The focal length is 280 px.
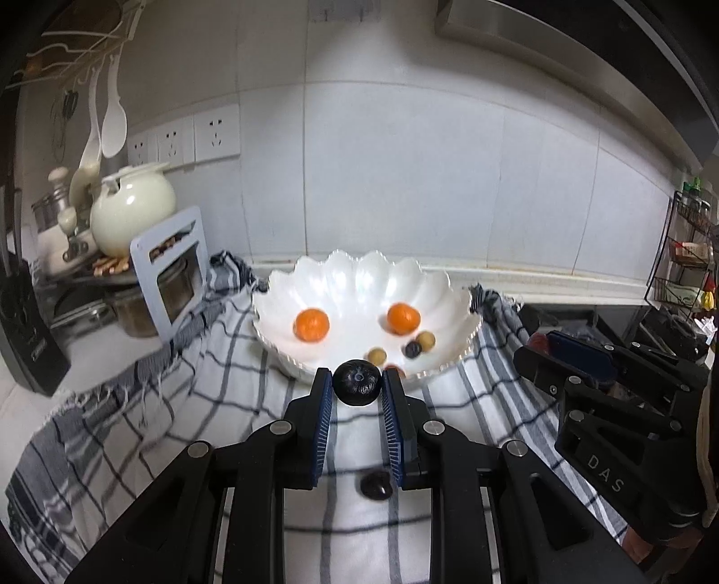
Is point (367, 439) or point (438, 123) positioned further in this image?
point (438, 123)

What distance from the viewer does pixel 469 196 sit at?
16.64 inches

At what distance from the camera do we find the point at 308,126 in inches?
14.19

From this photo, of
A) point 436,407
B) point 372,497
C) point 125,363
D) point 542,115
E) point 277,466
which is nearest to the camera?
point 277,466

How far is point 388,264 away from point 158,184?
397 millimetres

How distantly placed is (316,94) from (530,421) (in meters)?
0.525

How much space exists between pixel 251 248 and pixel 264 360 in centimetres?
23.3

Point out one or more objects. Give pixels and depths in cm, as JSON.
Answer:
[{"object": "dark round plum", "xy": [357, 389], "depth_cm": 11.7}, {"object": "white scalloped bowl", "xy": [360, 279], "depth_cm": 45.3}, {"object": "checked cloth", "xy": [180, 395], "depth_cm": 26.3}, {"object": "cream teapot", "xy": [133, 209], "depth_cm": 27.3}]

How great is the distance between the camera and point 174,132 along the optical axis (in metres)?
0.333

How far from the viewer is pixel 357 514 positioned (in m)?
0.180

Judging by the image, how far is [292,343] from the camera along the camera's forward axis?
342mm

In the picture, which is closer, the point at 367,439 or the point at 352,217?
the point at 367,439

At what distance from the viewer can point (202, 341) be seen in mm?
343

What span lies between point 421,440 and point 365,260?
1.323ft

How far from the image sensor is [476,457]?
6.3 centimetres

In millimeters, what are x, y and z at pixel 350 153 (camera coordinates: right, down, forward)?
(-9, -238, 387)

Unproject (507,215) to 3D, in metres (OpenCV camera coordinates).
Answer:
(0.280, -0.166, 0.438)

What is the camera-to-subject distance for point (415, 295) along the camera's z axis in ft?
1.414
